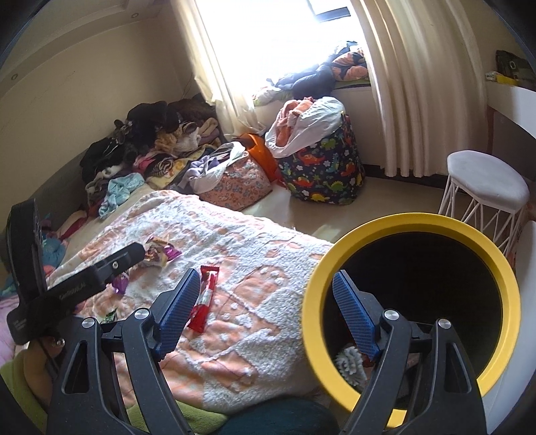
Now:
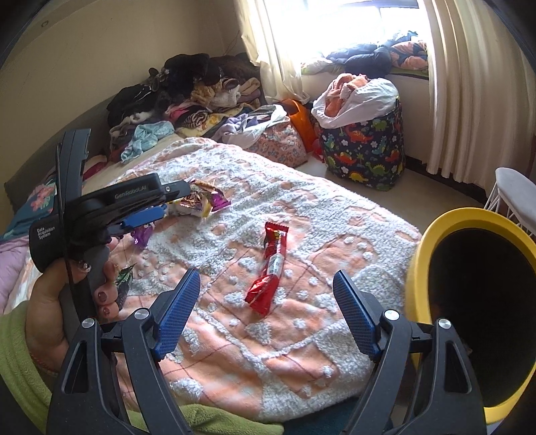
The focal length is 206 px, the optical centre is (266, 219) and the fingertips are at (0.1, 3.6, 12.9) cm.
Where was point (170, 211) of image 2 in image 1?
[139, 264]
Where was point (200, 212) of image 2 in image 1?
[160, 263]
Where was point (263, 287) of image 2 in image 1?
[194, 313]
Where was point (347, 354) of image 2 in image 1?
[264, 359]
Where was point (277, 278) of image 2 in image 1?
[206, 306]
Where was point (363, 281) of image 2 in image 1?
[274, 302]
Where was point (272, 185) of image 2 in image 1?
[211, 232]
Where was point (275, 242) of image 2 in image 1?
[207, 280]
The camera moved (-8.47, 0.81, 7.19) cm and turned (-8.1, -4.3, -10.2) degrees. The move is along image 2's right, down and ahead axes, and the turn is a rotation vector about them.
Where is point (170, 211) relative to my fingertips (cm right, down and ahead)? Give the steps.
In image 1: (139, 264)
Lens distortion: too large to triangulate
Depth ≈ 31.2 cm
Right of the camera ≈ -15.8 cm
Down from the camera ≈ -1.2 cm
Offset = (right, down, depth) - fingertips = (-15.8, -1.2, 31.2) - (0.1, 3.6, 12.9) = (-15.9, -4.8, 18.3) cm
Is that point where the fingertips would close? no
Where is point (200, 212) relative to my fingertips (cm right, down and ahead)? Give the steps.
In image 1: (160, 263)
Lens distortion: too large to triangulate
Depth ≈ 29.8 cm
Right of the camera ≈ -9.9 cm
Down from the camera ≈ -1.0 cm
Offset = (right, down, depth) - fingertips = (-9.9, -1.0, 29.8) - (0.1, 3.6, 12.9) = (-10.0, -4.6, 16.9) cm
Is that point where the fingertips would close? no
